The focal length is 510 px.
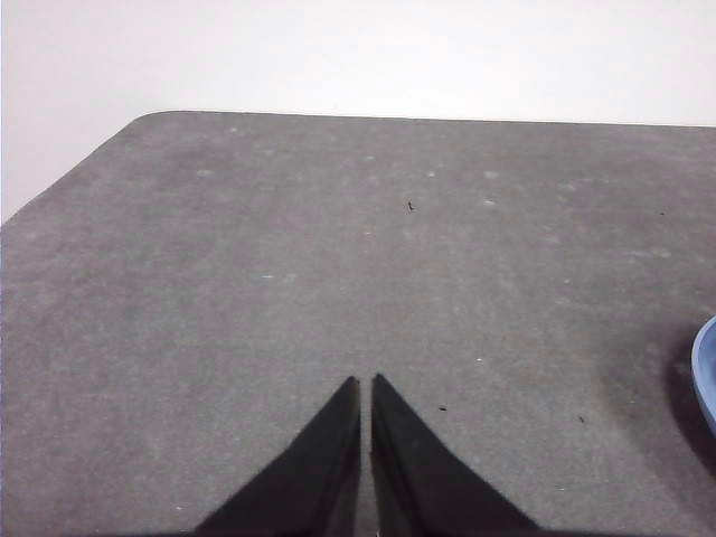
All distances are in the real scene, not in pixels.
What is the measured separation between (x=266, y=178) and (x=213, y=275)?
17.9 centimetres

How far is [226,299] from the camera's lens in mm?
343

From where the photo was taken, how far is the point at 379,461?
0.10 meters

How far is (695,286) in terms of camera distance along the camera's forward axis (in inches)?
14.83

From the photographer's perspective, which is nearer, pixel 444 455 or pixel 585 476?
pixel 444 455

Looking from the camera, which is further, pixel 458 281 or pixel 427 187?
pixel 427 187

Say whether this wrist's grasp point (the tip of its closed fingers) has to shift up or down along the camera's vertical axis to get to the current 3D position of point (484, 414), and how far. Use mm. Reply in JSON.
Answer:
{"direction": "down", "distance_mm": 47}

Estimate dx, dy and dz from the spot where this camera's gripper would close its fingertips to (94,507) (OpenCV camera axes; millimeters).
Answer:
(-117, 72, 93)

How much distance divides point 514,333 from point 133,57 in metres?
0.60

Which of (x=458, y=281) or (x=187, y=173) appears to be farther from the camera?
(x=187, y=173)

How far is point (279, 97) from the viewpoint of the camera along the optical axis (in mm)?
685

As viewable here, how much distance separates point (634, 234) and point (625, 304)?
0.384ft

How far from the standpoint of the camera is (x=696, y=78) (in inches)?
26.77

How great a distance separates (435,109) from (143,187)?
1.305ft

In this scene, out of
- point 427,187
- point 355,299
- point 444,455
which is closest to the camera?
point 444,455

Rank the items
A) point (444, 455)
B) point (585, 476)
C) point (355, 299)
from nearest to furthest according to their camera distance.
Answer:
point (444, 455), point (585, 476), point (355, 299)

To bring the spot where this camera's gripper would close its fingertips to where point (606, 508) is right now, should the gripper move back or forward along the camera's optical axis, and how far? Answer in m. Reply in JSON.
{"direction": "forward", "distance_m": 0.101}

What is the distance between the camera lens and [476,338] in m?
0.32

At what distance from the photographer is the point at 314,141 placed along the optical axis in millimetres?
617

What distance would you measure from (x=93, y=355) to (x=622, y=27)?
692 millimetres

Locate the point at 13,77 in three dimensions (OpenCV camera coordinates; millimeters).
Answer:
(-458, -249, 659)

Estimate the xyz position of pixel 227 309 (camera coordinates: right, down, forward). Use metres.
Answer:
(-0.091, 0.027, 0.333)

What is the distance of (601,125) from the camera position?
0.70 m

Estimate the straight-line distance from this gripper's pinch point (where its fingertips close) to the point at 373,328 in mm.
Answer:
200

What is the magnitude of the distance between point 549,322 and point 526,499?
0.447 ft

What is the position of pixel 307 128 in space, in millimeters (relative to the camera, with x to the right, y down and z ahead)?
(-77, -182, 657)

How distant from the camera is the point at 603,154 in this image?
60.9 centimetres
